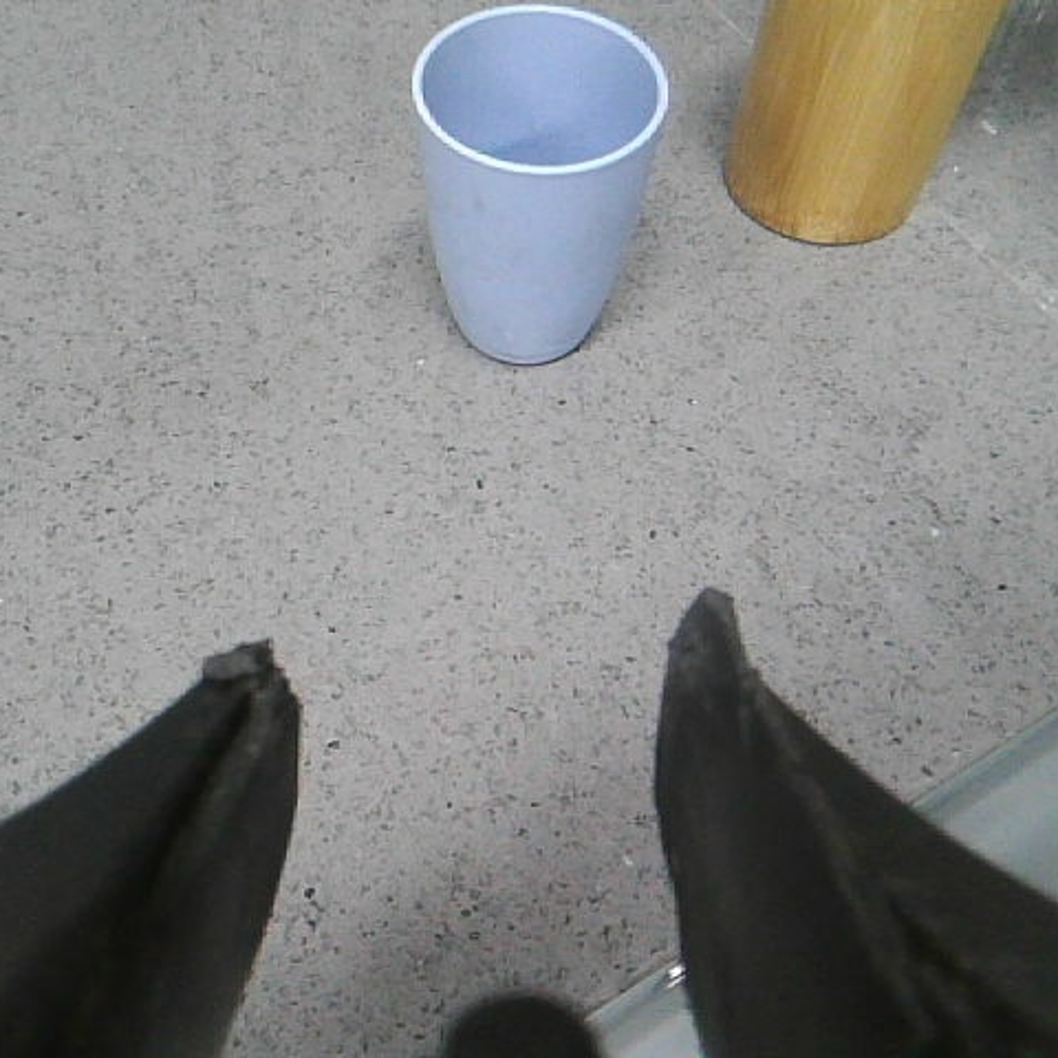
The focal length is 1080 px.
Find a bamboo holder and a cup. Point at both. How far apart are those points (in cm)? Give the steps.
Bamboo holder: pixel (856, 89), depth ≈ 38.4 cm
Cup: pixel (543, 100), depth ≈ 37.2 cm
Difference across the image ≈ 11.1 cm
Depth difference = 38.4 - 37.2 = 1.2 cm
Distance = √(difference across the image² + depth difference²) = √(11.1² + 1.2²) = 11.2 cm
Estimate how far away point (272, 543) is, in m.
0.363
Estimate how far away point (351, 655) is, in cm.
34.1
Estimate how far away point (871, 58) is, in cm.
37.4
